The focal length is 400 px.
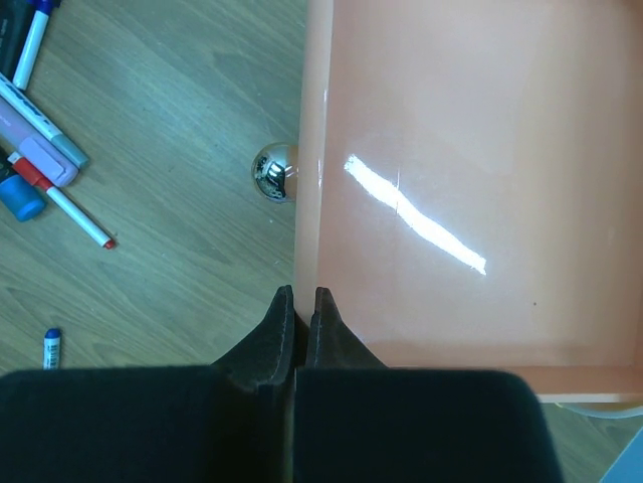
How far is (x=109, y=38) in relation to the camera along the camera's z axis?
1.128 ft

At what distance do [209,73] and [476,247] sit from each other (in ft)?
0.927

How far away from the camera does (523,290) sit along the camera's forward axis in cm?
19.9

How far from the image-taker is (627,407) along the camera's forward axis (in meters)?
0.193

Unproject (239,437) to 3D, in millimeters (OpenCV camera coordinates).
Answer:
(-11, 24, 49)

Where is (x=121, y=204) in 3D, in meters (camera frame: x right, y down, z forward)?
(-0.184, -0.035, 0.355)

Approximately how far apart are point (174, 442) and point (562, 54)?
23.1cm

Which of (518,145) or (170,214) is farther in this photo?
(170,214)

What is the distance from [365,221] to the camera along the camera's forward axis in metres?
0.182

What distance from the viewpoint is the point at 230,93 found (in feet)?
1.157

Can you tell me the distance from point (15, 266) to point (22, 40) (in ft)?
0.640

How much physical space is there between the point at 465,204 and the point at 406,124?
48 millimetres

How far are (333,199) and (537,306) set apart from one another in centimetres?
12.0

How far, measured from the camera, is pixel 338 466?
29 mm

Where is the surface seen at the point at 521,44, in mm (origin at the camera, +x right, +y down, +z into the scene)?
(94, -95, 186)

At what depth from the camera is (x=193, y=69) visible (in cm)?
34.9

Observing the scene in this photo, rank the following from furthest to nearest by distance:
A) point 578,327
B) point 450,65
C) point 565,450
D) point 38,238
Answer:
point 565,450, point 38,238, point 578,327, point 450,65

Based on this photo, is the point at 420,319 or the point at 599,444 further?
the point at 599,444

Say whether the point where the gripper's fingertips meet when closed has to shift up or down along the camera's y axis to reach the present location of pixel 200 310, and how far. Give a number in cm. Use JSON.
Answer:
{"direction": "down", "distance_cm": 4.2}

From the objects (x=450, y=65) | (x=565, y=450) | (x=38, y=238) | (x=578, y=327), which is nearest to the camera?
(x=450, y=65)

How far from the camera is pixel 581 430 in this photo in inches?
15.53

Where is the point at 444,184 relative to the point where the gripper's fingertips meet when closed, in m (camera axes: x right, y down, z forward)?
(0.063, -0.047, 0.037)

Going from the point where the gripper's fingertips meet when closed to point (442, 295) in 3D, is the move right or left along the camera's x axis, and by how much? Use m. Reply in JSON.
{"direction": "right", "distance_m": 0.064}

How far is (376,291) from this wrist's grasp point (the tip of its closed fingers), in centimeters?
4.9

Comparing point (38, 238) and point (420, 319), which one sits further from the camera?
point (38, 238)

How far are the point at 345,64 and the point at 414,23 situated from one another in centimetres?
3.8

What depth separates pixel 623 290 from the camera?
208 millimetres
